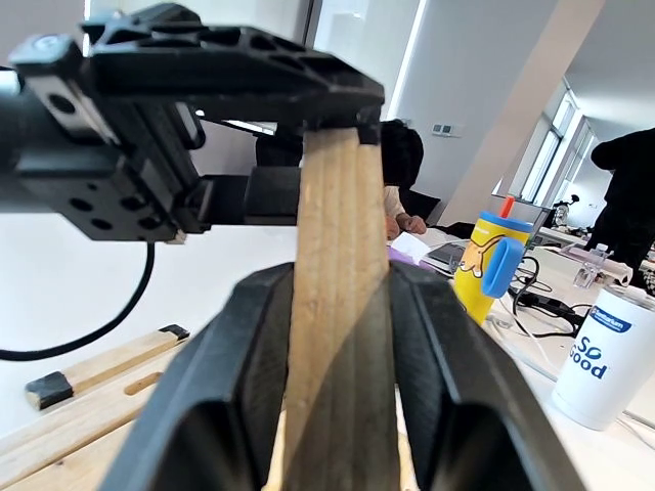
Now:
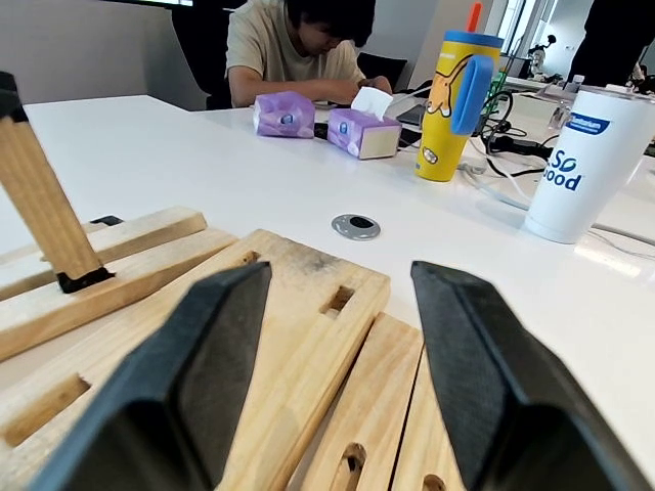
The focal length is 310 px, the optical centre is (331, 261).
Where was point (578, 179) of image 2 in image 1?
[604, 369]
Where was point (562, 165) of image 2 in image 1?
[588, 351]
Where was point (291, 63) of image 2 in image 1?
hidden
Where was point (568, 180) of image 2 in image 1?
[594, 367]
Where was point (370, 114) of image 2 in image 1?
[408, 256]
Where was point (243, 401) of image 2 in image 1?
on the gripper
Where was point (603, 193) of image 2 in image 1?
[628, 387]
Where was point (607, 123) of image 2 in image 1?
[629, 325]
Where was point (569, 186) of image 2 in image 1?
[595, 374]
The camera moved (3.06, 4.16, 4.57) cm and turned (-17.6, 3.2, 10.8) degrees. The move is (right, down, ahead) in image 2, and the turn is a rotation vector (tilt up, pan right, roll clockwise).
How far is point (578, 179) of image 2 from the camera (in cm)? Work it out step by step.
In image 1: (604, 369)
Lens distortion: small
With the camera's turn undone = (604, 369) rotated by (17.6, -3.2, -10.8) degrees = (572, 221)
Disparity in y = 221 - 179 = 42 px
Pixels from centre = 221 - 261 = -40 px
Depth = (focal length * move down - pixels from centre * move ahead) / disparity = (310 * 4.16 - (-40) * 4.57) / 42 = (1289.6 - (-182.8)) / 42 = 1472.4 / 42 = 35.1 cm
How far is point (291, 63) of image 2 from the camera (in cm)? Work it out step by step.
In image 1: hidden, so can't triangulate
Estimated depth ~ 102.1 cm
